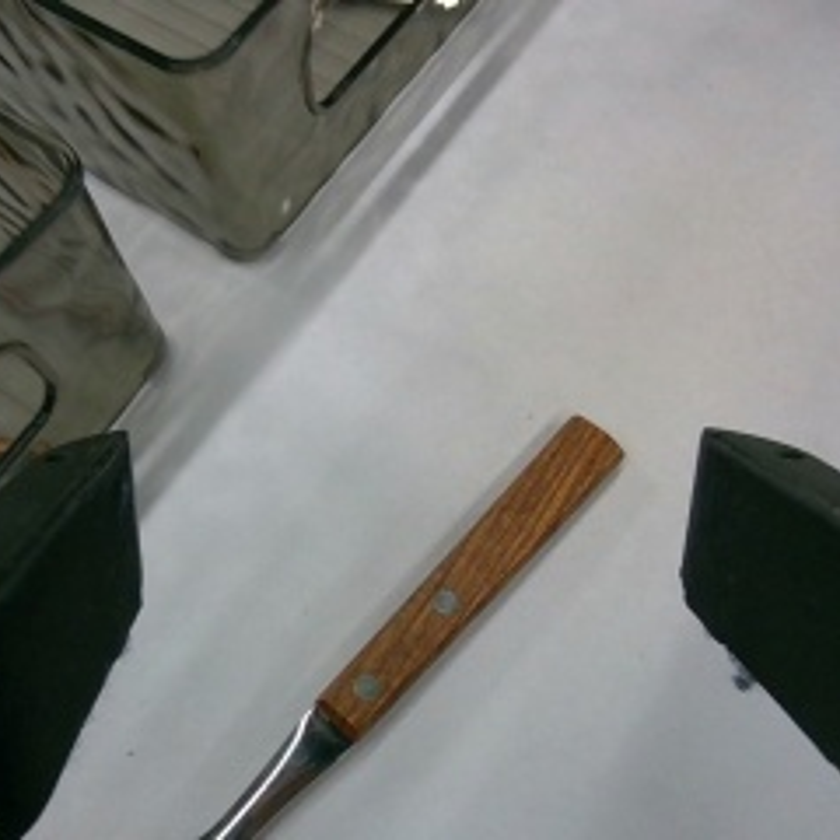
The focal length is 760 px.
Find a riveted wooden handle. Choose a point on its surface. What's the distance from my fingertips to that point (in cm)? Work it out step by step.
Where the fingertips would meet: at (421, 463), depth ~ 11.2 cm
Riveted wooden handle: at (568, 470), depth ~ 19.0 cm
Ahead = object depth - fingertip depth = 19.0 - 11.2 = 7.8 cm
Right of the fingertips ~ 4.4 cm
Down from the fingertips ~ 0.7 cm
Straight-line distance = sqrt(ahead**2 + right**2 + down**2) = sqrt(7.8**2 + 4.4**2 + 0.7**2) = 9.0 cm
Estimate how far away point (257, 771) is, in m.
0.18
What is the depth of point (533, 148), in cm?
23.9
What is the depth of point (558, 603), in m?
0.19
